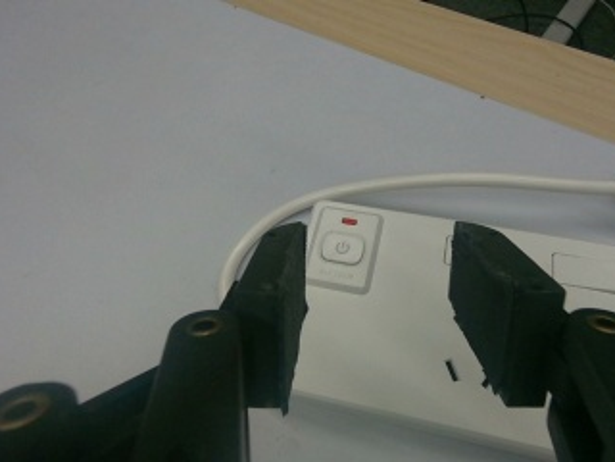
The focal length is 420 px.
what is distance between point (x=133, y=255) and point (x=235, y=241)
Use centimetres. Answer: 5.4 centimetres
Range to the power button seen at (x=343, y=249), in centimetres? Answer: 17.9 centimetres
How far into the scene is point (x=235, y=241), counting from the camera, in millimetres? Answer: 221 millimetres
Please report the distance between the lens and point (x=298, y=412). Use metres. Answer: 0.175 metres
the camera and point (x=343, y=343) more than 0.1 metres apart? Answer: Yes
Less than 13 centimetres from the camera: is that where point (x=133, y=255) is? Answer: No
